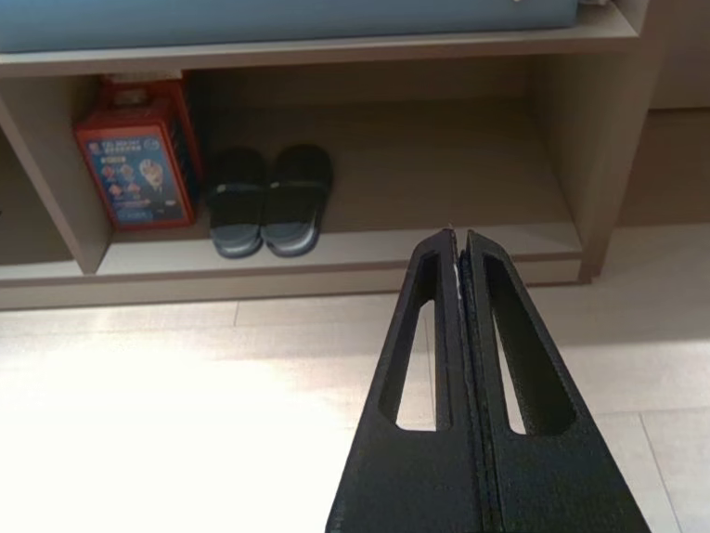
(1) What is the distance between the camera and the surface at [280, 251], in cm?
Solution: 97.2 cm
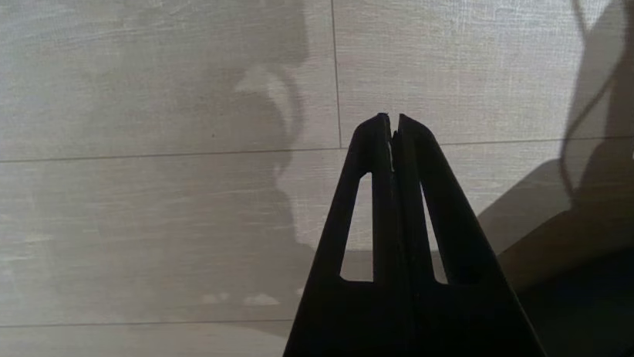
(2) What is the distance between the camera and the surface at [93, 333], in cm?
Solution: 57.9 cm
